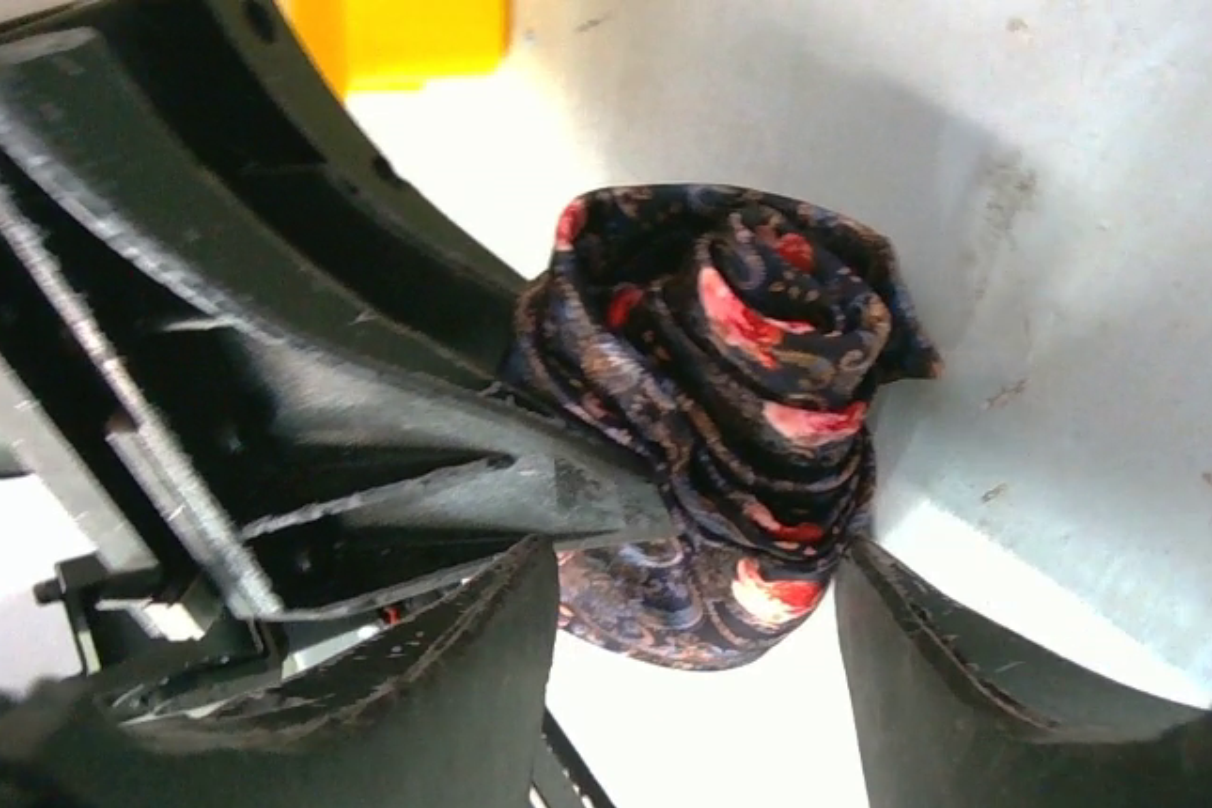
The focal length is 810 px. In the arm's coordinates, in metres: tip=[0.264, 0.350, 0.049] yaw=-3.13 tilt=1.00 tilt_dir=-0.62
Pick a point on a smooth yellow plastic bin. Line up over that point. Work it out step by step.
Smooth yellow plastic bin: at (388, 46)
Where the gripper would land: (692, 549)
Offset right in the image ≈ -0.124 m
Offset up in the image ≈ 0.095 m
Image right, in the arm's axes = (cos(yaw), sin(yaw)) = (cos(-3.13), sin(-3.13)) = (-1.000, -0.012)
Image up, in the arm's axes = (-sin(yaw), cos(yaw)) = (0.012, -1.000)
Move = offset right × image right + offset up × image up = -0.124 × (-1.000, -0.012) + 0.095 × (0.012, -1.000) = (0.125, -0.094) m
Goal = tip + move = (0.264, 0.350) + (0.125, -0.094) = (0.389, 0.256) m
Distance to move = √(0.125² + (-0.094)²) = 0.156 m
Lined up to begin with (within 0.02 m)? 0.156 ≥ 0.02, so no
